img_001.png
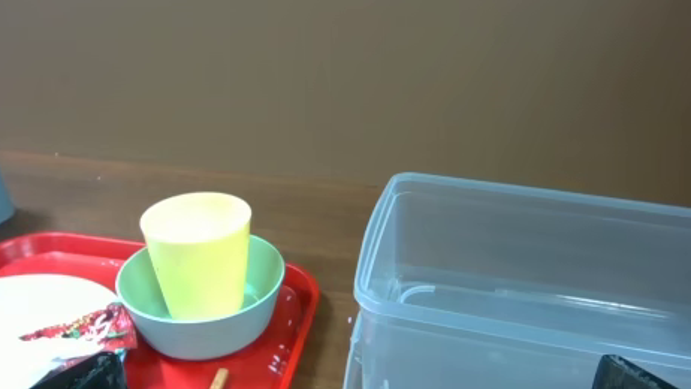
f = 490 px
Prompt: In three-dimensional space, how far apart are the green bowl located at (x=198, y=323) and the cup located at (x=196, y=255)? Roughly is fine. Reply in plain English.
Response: 4 cm or so.

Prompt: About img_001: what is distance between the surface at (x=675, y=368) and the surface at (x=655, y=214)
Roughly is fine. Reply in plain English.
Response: Best guess: 18 cm.

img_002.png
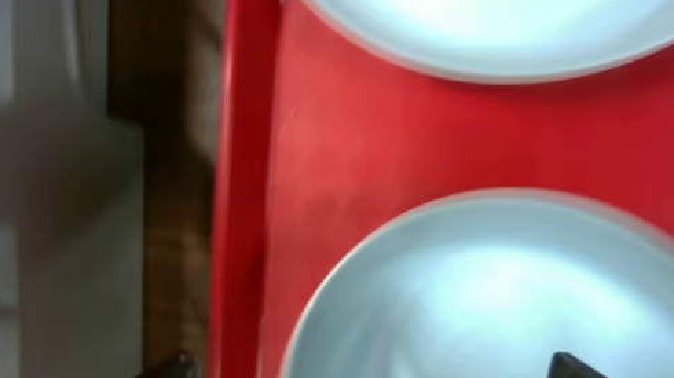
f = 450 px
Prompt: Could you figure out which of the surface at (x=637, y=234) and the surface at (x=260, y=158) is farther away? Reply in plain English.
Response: That's the surface at (x=260, y=158).

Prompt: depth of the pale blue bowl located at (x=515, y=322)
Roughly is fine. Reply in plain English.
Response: Maybe 15 cm.

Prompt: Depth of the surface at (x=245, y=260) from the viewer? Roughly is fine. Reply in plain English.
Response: I'd say 17 cm.

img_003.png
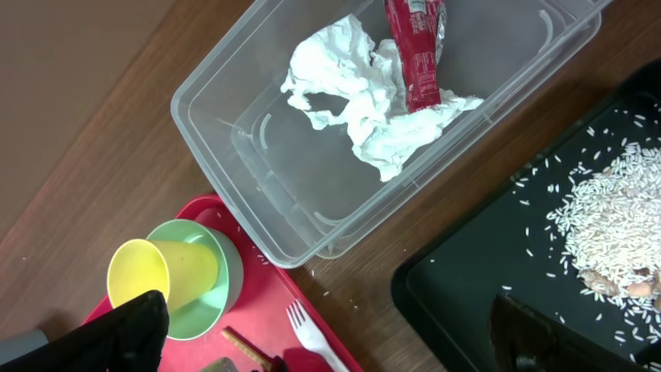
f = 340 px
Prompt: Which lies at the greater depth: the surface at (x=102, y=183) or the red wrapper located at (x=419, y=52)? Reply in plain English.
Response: The surface at (x=102, y=183) is further away.

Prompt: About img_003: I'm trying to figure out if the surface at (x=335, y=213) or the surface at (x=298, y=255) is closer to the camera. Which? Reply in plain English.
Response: The surface at (x=298, y=255) sits closer.

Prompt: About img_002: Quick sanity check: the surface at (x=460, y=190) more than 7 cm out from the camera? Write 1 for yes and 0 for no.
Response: 1

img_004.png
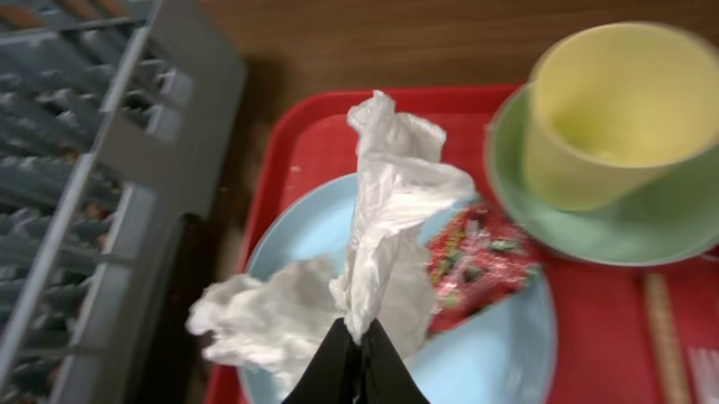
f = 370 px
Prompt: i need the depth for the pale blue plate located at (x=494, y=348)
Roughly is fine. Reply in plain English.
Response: Around 21 cm.

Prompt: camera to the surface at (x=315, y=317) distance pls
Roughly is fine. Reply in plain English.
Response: The surface at (x=315, y=317) sits about 21 cm away.

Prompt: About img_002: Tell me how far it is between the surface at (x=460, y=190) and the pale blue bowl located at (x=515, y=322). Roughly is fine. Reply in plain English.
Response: approx 5 cm

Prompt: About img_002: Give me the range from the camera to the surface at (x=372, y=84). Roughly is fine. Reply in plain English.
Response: Estimated at 17 cm.

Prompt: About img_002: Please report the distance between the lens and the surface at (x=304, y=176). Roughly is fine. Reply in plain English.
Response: 17 cm or so.

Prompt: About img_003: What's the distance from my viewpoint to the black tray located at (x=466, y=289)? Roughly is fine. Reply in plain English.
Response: About 29 cm from the camera.

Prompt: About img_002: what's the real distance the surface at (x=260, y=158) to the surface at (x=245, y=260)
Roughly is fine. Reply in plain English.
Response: approx 4 cm

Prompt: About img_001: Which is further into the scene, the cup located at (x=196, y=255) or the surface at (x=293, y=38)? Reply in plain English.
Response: It's the surface at (x=293, y=38).

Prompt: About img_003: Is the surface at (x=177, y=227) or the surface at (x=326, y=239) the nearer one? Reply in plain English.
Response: The nearer one is the surface at (x=326, y=239).

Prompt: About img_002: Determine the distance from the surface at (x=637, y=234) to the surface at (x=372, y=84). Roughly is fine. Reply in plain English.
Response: Straight line: 10 cm.

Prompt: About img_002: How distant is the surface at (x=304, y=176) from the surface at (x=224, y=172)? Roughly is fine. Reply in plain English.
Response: Looks like 3 cm.

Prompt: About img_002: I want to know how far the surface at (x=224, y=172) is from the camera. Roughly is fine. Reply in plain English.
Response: That's 16 cm.

